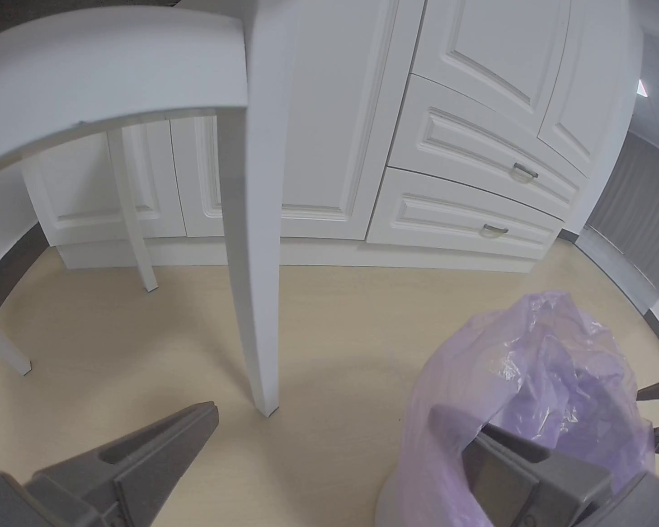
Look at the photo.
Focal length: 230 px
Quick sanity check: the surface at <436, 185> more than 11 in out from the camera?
Yes.

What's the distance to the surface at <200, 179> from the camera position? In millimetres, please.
Around 396 mm.

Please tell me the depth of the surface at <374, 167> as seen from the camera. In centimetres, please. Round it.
The surface at <374, 167> sits about 45 cm away.

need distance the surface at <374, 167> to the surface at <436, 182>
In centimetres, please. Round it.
That's roughly 15 cm.

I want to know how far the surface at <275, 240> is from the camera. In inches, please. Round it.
5 in.

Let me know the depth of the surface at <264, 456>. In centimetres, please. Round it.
I'd estimate 24 cm.

